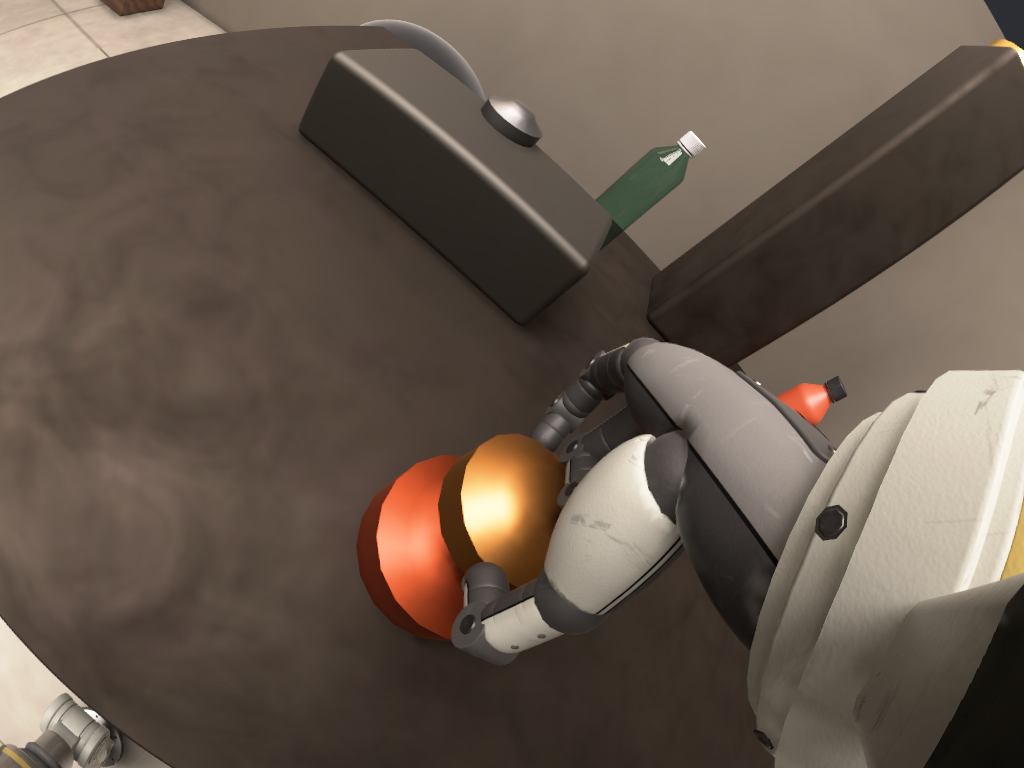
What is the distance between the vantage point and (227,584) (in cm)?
14.1

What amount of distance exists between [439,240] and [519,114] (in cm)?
12.4

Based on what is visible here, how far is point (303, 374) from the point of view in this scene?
0.209m

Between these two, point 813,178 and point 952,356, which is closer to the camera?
point 813,178

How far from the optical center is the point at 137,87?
0.195 m

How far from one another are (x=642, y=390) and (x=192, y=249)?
242 mm

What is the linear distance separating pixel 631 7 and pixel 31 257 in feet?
4.147

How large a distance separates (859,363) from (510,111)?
85.5cm

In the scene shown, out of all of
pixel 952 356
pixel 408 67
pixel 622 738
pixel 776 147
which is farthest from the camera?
pixel 776 147

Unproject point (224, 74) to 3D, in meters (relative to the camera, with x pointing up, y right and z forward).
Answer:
(0.272, -0.253, 0.259)

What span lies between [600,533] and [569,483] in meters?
0.054

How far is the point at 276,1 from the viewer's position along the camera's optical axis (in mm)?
991

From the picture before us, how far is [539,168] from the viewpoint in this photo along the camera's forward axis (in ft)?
1.037

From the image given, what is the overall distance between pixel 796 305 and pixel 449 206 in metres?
0.375

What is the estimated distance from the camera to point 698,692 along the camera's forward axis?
270mm

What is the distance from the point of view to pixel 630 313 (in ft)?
1.562

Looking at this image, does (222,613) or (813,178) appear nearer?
(222,613)

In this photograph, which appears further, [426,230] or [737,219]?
[737,219]

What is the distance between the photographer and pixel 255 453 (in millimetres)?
175

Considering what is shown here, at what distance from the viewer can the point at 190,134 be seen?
0.711 ft

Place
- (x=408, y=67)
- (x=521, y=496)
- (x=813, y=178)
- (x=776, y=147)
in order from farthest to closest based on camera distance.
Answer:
(x=776, y=147), (x=813, y=178), (x=408, y=67), (x=521, y=496)

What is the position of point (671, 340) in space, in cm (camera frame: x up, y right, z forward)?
(5.1, 18.7, 49.1)

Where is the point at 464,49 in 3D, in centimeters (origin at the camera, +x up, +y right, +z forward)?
(97.1, -13.8, 101.3)
